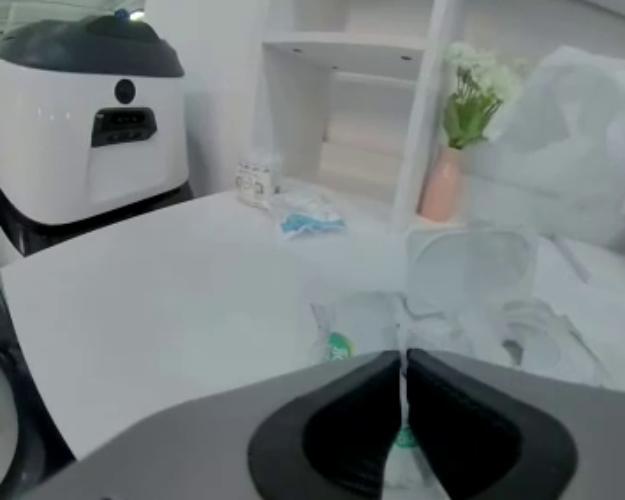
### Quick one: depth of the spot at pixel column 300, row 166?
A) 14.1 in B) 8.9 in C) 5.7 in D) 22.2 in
D

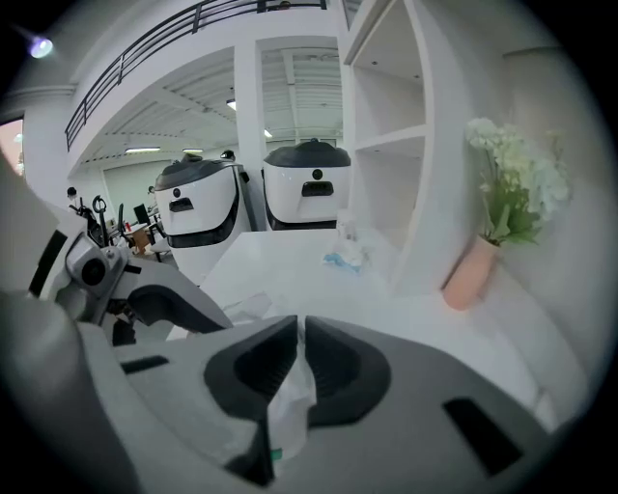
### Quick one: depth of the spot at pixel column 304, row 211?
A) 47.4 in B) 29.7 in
B

